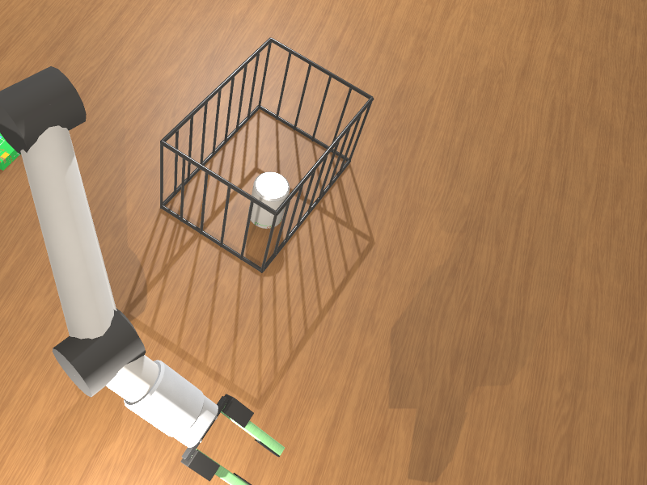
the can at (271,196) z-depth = 1.41 m
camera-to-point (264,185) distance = 1.42 m
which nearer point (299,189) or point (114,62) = point (299,189)
